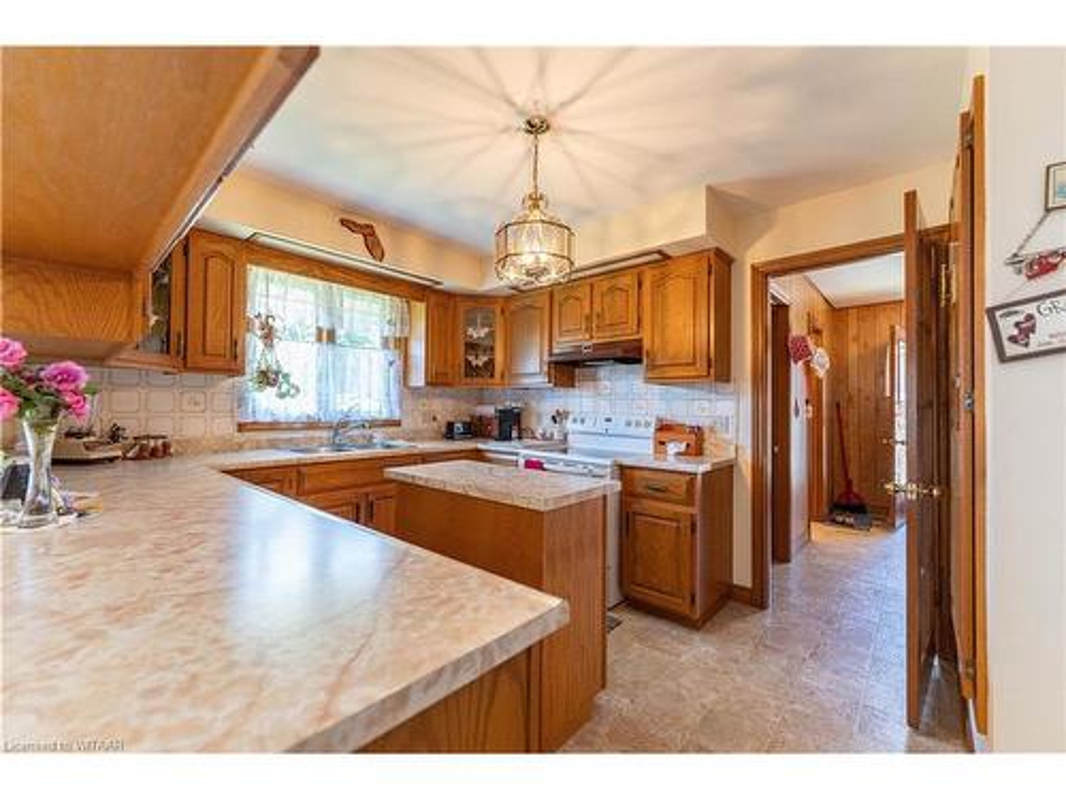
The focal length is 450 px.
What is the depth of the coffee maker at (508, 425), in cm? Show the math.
Edges: (509, 406), (509, 441)
Actual size ≈ 29.7 cm
Size in pixels = 441 - 406 = 35 px
Depth = focal length · actual size / size in pixels = 450 · 29.7 / 35 = 381.9 cm
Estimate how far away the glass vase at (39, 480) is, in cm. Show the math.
Edges: (39, 418), (38, 526)
Actual size ≈ 25.2 cm
Size in pixels = √((39 - 38)² + (526 - 418)²) = 108 px
Depth = focal length · actual size / size in pixels = 450 · 25.2 / 108 = 105.0 cm
